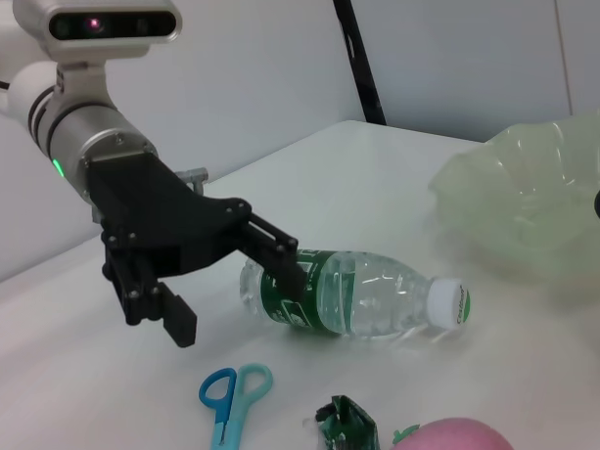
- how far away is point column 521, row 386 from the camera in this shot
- 343 mm
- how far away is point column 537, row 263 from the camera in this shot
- 390 mm
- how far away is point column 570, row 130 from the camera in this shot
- 515 mm
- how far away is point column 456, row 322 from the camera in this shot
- 373 mm
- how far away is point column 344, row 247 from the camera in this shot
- 563 mm
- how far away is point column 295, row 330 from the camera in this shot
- 466 mm
